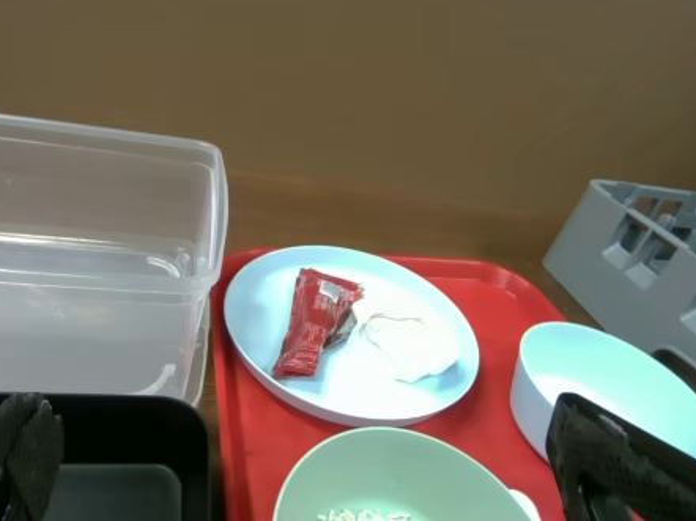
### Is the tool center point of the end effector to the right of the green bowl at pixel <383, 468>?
No.

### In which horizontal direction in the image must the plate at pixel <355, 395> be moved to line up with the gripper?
Left.

